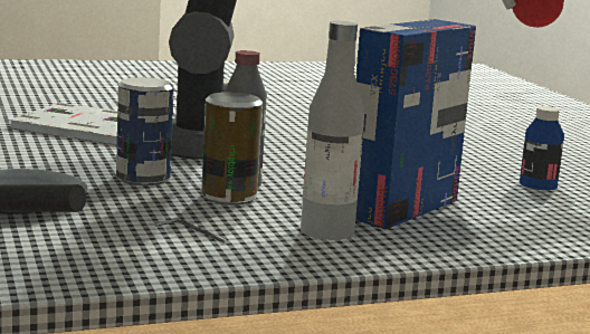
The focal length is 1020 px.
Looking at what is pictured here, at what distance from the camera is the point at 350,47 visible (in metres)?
1.064

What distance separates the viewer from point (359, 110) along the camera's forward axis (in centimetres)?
107.7

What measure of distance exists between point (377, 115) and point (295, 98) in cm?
68.0

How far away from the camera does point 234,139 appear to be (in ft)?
3.846

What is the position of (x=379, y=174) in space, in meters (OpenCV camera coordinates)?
(0.094, 0.009, 1.138)

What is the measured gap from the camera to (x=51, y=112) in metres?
1.525

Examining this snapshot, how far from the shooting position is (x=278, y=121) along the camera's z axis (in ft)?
5.327

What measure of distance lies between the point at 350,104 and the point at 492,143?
564 mm

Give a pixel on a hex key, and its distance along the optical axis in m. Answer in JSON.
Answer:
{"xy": [192, 227], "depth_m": 1.108}

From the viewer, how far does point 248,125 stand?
1174mm

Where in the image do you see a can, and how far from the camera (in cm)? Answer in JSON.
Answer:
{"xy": [231, 148], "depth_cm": 117.5}

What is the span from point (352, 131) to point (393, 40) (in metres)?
0.110

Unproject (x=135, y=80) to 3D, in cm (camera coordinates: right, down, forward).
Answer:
(-19.2, -10.4, 124.5)

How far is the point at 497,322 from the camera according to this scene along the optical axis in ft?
9.308

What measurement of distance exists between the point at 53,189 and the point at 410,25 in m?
0.510

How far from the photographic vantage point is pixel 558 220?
1219 mm
